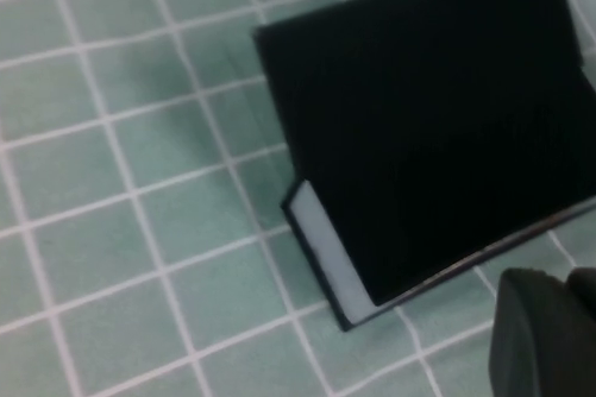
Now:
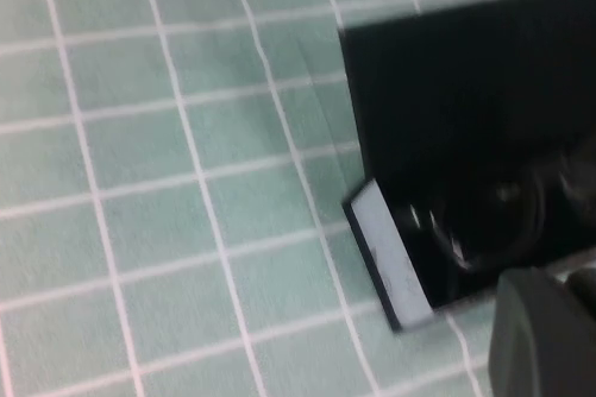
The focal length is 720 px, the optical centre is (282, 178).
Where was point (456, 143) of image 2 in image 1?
[384, 134]
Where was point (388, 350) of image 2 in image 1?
[338, 348]
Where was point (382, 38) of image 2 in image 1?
[297, 37]
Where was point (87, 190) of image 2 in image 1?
[15, 223]
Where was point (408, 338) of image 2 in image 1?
[358, 334]
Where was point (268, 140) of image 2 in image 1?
[200, 150]
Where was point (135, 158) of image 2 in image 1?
[63, 184]
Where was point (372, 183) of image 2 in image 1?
[305, 182]
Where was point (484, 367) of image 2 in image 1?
[438, 355]
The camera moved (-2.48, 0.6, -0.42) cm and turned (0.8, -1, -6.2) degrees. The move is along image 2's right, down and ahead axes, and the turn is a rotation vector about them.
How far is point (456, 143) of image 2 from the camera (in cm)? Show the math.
Match in image 1: (384, 134)
Lens distortion: small
Corrected for the turn = (384, 134) rotated by (-0.8, 1, 6.2) degrees = (400, 156)
Disparity in x = 400 - 456 = -56 px
Pixels from centre = 400 - 282 = 118 px
Depth = (focal length * move right - pixels from centre * move ahead) / disparity = (720 * (-2.48) - 118 * (-0.42)) / (-56) = (-1785.6 - (-49.56)) / (-56) = -1736.04 / (-56) = 31.0 cm
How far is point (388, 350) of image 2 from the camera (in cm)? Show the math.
Match in image 1: (338, 348)
Lens distortion: small
Corrected for the turn = (338, 348) rotated by (-0.8, 1, 6.2) degrees = (332, 365)
Disparity in x = 332 - 388 = -56 px
Pixels from centre = 332 - 282 = 50 px
Depth = (focal length * move right - pixels from centre * move ahead) / disparity = (720 * (-2.48) - 50 * (-0.42)) / (-56) = (-1785.6 - (-21)) / (-56) = -1764.6 / (-56) = 31.5 cm
